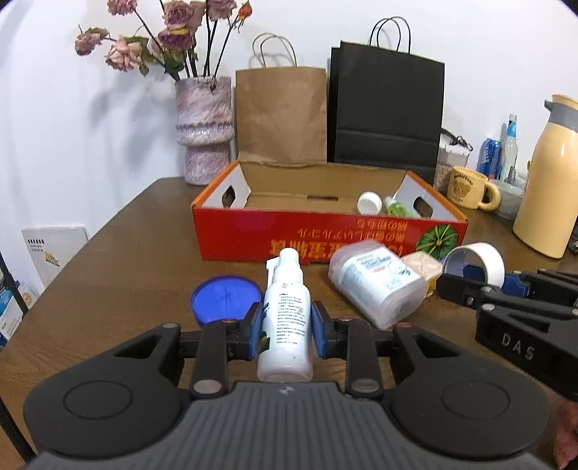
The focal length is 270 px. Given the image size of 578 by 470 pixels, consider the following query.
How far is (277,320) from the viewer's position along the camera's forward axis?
13.2 centimetres

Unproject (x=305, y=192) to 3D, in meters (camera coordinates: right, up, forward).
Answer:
(0.033, 0.092, 0.500)

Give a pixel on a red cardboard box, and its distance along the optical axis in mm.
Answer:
(234,235), 295 mm

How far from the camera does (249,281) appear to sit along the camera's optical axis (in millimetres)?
258

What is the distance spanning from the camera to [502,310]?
0.098 meters

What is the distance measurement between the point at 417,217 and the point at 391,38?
486mm

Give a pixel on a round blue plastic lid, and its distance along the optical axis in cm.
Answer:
(226, 298), 24.0 cm

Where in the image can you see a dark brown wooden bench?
(108, 253)

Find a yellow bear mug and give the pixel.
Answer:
(466, 186)

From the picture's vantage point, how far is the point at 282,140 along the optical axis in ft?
1.861

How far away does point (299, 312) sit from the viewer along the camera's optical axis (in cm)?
13.8

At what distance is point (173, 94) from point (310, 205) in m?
0.458

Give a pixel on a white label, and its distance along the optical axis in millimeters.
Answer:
[375,285], 221 millimeters

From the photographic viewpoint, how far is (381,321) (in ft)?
0.714

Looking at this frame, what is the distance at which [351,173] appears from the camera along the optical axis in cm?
47.6

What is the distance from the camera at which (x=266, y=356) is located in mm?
117

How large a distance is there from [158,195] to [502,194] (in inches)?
30.12

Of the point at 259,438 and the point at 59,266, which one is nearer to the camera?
the point at 259,438

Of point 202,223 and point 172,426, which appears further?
point 202,223

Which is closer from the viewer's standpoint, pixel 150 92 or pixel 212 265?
pixel 212 265

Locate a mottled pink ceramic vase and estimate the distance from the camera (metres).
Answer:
(204, 127), 0.494 metres

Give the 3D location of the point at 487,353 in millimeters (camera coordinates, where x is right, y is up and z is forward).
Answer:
(191, -106, 188)

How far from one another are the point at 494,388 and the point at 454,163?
67.1 cm
